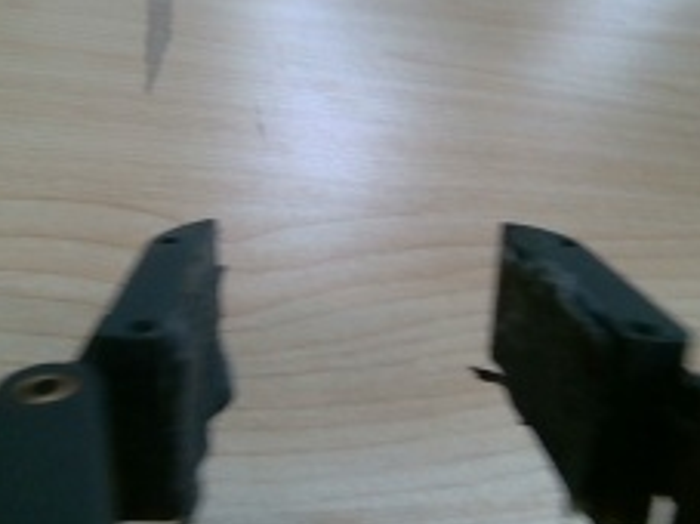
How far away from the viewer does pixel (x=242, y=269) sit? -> 0.163m
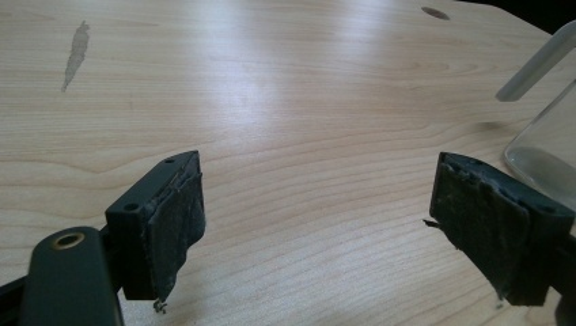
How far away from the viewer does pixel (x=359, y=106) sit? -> 0.223m
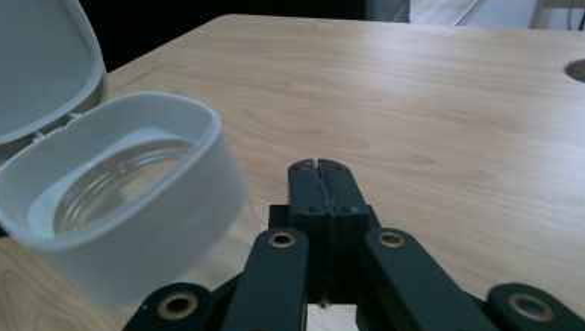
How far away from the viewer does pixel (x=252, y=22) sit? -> 0.545m
